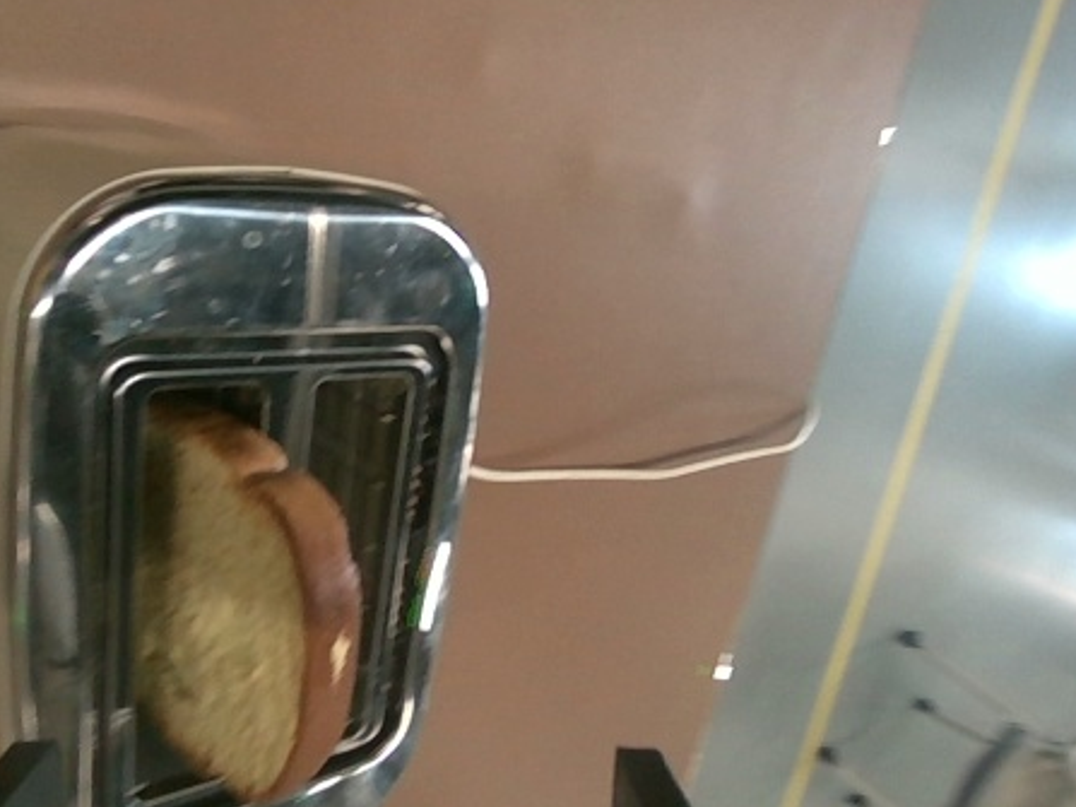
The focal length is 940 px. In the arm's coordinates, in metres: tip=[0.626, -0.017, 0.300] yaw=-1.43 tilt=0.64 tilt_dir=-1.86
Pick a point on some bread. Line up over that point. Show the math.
Bread: at (246, 586)
Where the gripper would land: (118, 515)
Offset right in the image ~ 0.024 m
Offset up in the image ~ -0.018 m
Image right, in the arm's axes = (cos(yaw), sin(yaw)) = (cos(-1.43), sin(-1.43)) = (0.140, -0.990)
Image up, in the arm's axes = (-sin(yaw), cos(yaw)) = (0.990, 0.140)
Move = offset right * image right + offset up * image up = 0.024 * (0.140, -0.990) + (-0.018) * (0.990, 0.140) = (-0.014, -0.026) m
New position = tip + move = (0.626, -0.017) + (-0.014, -0.026) = (0.612, -0.043) m
Length of the move = sqrt((-0.014)**2 + (-0.026)**2) = 0.030 m
Already lined up (within 0.02 m)? 0.030 >= 0.02, so no
